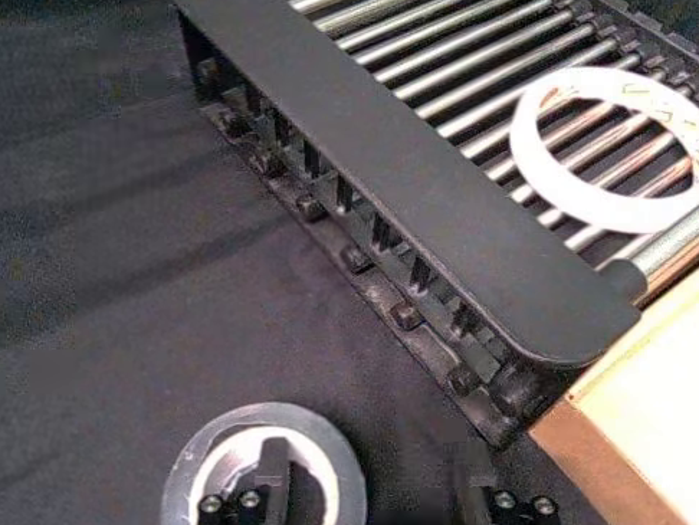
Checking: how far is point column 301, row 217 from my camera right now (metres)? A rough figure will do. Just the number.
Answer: 0.24
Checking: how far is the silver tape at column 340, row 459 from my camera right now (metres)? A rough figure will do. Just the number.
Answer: 0.17
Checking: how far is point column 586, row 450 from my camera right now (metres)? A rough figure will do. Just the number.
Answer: 0.17
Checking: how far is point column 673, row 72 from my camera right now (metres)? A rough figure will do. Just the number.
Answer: 0.30
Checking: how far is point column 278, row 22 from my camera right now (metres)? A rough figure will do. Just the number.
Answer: 0.18
